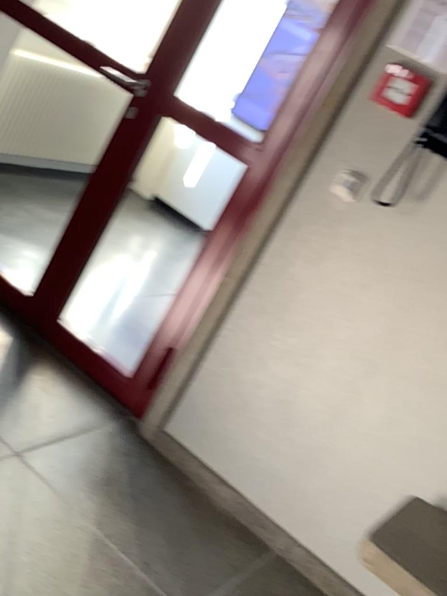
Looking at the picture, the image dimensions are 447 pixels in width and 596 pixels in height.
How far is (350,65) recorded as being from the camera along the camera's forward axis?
3005 millimetres

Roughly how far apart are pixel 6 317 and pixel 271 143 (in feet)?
4.16

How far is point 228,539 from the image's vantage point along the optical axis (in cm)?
307

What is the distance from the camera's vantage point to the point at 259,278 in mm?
3173

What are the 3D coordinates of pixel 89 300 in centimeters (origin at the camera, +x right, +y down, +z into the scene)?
(-64, 1, 444)

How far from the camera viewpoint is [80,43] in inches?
144

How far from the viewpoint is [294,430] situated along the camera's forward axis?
3.15 metres

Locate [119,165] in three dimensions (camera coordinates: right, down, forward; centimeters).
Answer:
(-39, -50, 349)

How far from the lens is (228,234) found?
10.8 feet

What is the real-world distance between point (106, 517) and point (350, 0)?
5.95 feet

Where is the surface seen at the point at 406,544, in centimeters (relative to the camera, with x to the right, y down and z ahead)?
(48, 64, 259)

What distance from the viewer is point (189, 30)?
330 centimetres

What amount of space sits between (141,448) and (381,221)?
3.75ft

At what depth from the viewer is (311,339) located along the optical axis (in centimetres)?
311

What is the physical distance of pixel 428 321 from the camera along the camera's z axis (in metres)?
2.94
